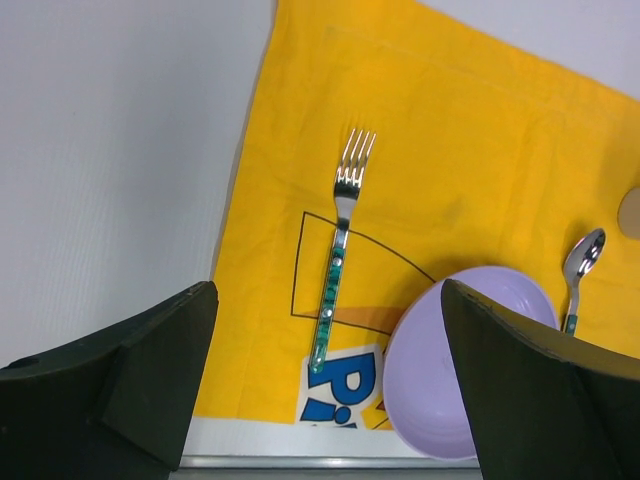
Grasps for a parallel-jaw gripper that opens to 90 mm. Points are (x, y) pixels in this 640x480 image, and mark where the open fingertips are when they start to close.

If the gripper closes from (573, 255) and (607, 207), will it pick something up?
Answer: No

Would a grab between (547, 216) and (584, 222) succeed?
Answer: No

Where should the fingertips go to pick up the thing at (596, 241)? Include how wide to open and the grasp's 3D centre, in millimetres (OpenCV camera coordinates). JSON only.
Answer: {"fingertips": [[571, 217], [608, 245]], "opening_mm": 65, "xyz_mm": [285, -10, 415]}

